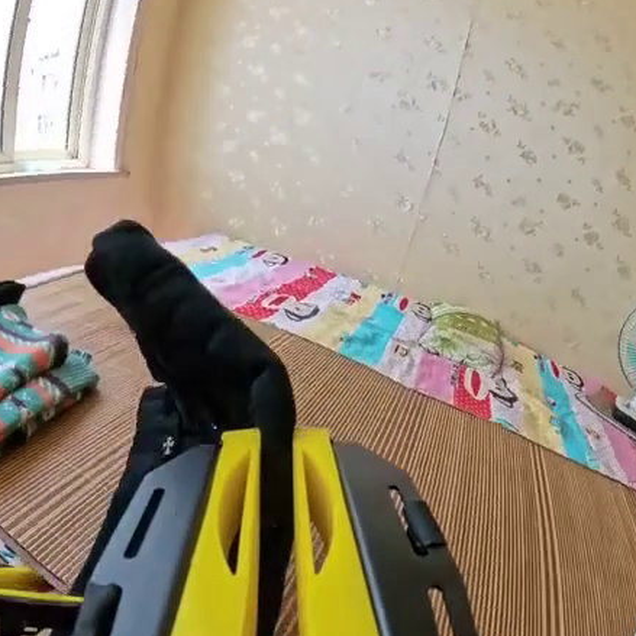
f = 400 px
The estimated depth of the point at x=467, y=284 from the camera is 171 centimeters.
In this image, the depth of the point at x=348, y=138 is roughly 176 centimeters.
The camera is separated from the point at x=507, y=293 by 165 centimeters.
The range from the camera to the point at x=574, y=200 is 147 centimeters.
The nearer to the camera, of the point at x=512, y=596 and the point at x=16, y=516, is the point at x=16, y=516.
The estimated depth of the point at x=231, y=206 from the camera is 203 centimeters.
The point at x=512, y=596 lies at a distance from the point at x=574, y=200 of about 153 centimeters.
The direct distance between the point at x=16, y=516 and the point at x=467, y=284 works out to 172 centimeters.
